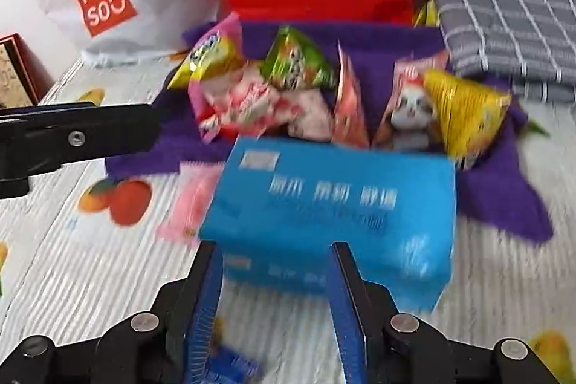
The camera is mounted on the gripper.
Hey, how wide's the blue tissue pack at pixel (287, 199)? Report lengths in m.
0.097 m.
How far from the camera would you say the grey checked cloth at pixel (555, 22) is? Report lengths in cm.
32.3 cm.
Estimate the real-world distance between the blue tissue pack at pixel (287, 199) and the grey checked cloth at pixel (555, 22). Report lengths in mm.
384 mm.
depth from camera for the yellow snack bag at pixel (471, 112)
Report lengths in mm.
239 mm.
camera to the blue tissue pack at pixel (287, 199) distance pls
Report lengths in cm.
22.6 cm.
